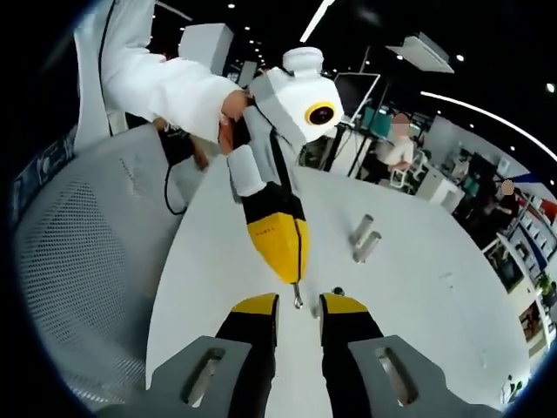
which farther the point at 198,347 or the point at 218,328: point at 218,328
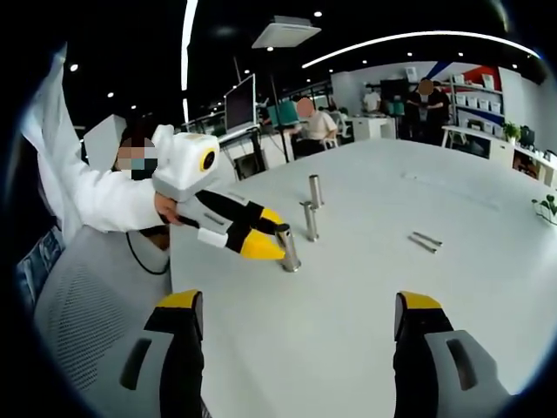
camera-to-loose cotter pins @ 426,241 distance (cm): 21.8
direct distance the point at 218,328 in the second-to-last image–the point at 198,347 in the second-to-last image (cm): 14.4
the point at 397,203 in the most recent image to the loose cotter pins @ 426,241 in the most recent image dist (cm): 12.4
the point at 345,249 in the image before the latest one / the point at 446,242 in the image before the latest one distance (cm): 47.5
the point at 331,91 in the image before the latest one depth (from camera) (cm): 12.3
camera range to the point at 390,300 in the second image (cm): 16.2
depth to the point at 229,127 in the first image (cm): 15.8
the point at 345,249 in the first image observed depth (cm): 32.8
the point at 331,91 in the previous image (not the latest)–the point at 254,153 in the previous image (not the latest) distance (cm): 8.2
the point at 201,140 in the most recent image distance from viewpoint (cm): 16.5
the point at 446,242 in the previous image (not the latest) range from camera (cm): 47.4
